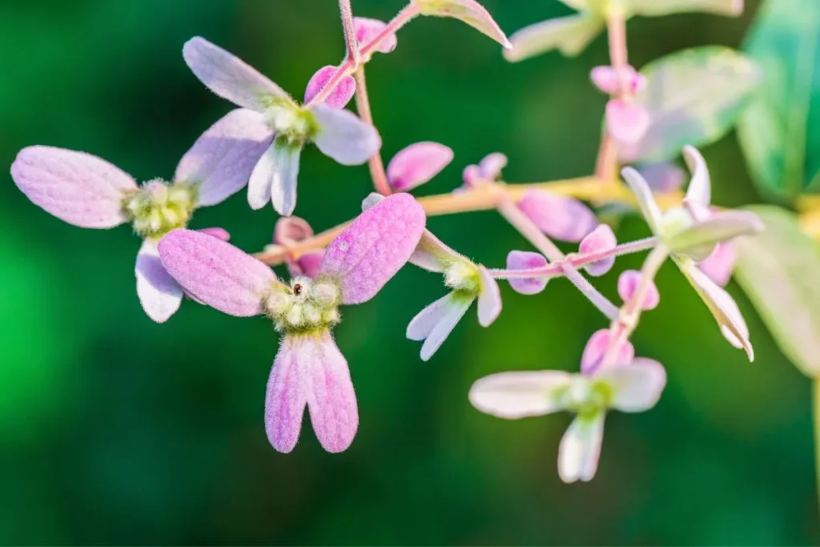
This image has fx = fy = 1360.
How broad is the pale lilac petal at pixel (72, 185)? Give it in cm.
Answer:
I'd say 1.1 cm.
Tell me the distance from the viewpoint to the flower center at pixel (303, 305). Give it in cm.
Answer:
Depth: 20.4 cm.
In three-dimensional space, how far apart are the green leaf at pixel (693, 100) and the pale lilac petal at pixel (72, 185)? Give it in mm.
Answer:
Around 120 mm, point to point.
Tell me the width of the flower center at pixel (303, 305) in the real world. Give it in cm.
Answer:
Best guess: 1.1 cm.
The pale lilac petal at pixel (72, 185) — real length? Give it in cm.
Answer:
Probably 1.8 cm.
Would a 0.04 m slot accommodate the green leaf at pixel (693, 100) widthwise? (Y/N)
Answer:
Y
